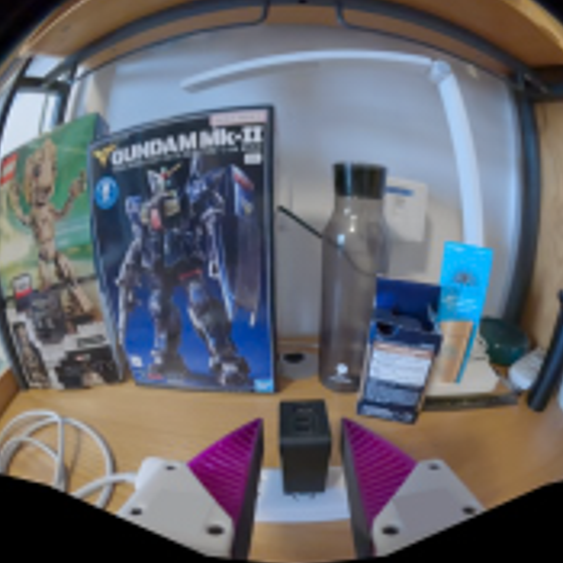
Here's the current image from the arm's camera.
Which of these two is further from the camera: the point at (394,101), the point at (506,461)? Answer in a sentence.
Of the point at (394,101) and the point at (506,461), the one with the larger depth is the point at (394,101).
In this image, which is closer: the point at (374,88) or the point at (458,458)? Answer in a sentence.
For the point at (374,88) versus the point at (458,458), closer to the camera is the point at (458,458).
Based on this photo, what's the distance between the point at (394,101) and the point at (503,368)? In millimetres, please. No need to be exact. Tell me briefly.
Straight-line distance, the point at (394,101) to the point at (503,368): 451mm.
